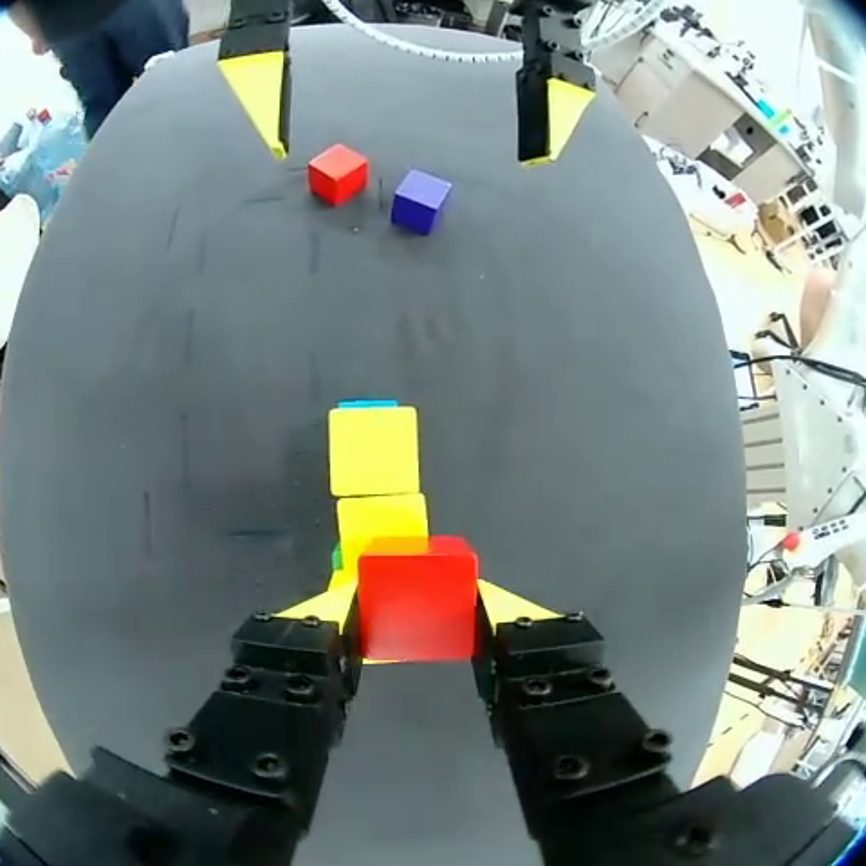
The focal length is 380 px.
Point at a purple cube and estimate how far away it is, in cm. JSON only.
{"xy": [421, 197], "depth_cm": 21.2}
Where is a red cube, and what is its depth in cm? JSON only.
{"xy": [336, 172], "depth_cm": 20.7}
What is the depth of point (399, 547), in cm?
10.8
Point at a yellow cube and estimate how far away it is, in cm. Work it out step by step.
Position in the image: (372, 441)
Edges: (331, 453), (417, 449)
Size in the image = √((417 - 331)² + (453 - 449)²) = 86 px
Real size ≈ 3.0 cm
Depth = focal length · real size / size in the image = 380 · 3.0 / 86 = 13.3 cm
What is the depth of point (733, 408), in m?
0.27
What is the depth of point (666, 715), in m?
0.23
